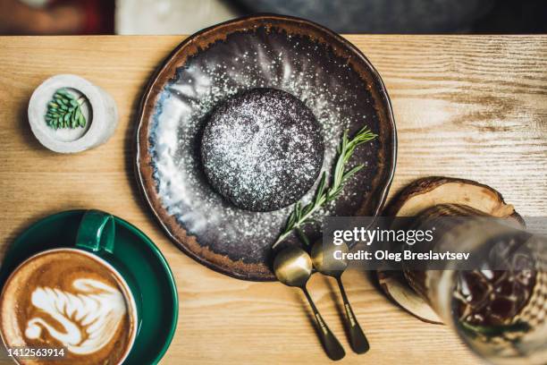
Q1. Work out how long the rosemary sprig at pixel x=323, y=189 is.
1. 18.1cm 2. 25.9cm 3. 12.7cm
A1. 3

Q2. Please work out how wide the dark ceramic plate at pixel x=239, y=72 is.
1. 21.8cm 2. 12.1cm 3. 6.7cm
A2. 1

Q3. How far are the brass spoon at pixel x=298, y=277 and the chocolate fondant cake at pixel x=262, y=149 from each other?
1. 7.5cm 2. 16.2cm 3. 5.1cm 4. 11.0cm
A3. 4

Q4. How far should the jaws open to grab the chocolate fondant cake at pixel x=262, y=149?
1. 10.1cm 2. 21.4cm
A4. 1

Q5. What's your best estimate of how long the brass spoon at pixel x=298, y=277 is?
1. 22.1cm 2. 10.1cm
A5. 2

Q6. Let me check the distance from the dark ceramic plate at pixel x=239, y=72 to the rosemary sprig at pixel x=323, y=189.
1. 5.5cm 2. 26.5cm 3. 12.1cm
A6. 3

